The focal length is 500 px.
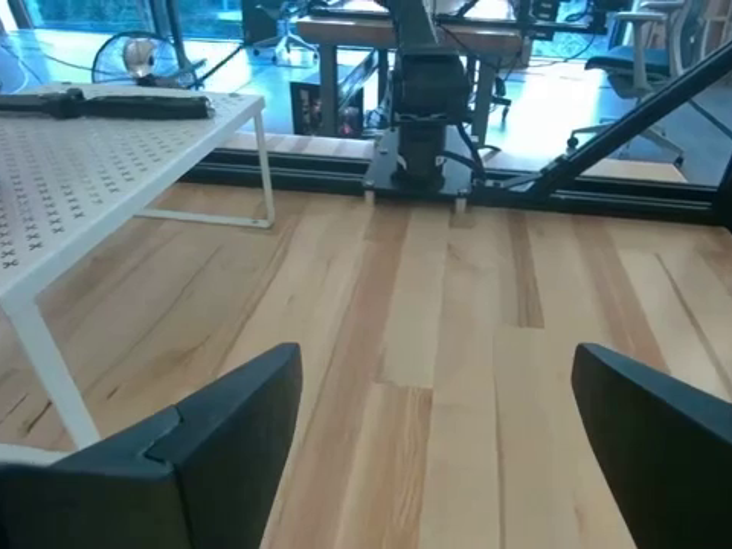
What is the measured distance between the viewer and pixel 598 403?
0.302 feet

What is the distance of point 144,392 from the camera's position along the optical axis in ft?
1.159

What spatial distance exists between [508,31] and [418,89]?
4.453 ft

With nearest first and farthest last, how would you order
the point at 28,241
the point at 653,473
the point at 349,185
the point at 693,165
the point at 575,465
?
the point at 653,473 < the point at 28,241 < the point at 575,465 < the point at 349,185 < the point at 693,165

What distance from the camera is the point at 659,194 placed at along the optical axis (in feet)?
1.854

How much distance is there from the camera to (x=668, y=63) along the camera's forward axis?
256.1 cm

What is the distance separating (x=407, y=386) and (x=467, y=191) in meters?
0.288

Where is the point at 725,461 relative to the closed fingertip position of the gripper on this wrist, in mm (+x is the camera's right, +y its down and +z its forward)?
(29, 4, -47)

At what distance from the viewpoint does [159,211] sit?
574 millimetres

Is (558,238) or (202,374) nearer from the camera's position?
(202,374)

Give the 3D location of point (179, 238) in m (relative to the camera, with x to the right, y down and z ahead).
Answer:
(-0.193, -0.037, 0.528)

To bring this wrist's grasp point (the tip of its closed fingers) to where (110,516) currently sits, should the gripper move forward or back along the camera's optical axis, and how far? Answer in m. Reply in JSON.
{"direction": "back", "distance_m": 0.061}

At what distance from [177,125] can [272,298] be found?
0.159 metres

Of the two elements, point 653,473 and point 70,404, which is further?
point 70,404

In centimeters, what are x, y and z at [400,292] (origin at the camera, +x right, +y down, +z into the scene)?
(3.2, 1.6, 44.4)

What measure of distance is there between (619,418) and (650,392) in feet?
0.035

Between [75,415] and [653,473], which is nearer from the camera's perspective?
[653,473]

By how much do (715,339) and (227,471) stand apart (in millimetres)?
439

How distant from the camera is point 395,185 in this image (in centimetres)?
57.6

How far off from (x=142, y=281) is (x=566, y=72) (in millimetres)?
3543

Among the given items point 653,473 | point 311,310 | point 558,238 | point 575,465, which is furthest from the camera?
point 558,238

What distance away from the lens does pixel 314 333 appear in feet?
1.315

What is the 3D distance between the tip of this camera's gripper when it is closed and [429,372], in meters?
0.261

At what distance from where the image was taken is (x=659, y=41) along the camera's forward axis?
2707 millimetres

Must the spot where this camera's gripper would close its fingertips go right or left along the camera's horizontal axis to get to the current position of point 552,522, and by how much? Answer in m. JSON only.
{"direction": "right", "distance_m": 0.086}

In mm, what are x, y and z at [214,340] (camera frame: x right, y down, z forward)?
(-118, 52, 397)

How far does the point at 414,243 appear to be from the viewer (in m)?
0.514
